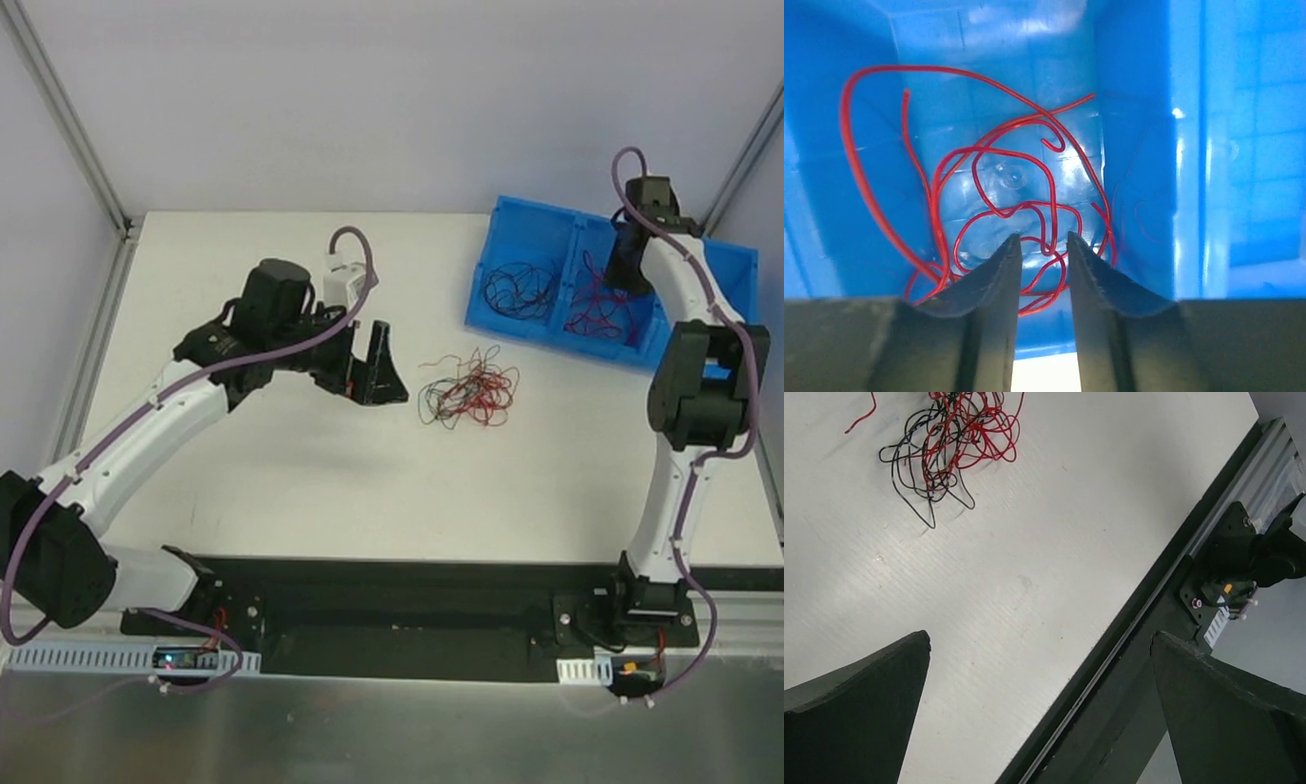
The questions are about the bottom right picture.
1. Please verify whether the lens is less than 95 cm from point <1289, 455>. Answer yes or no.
Yes
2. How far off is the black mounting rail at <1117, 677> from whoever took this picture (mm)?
442
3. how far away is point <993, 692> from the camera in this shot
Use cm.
36
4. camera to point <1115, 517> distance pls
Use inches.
18
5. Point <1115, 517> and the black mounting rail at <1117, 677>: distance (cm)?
19
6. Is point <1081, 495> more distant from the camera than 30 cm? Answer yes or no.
Yes
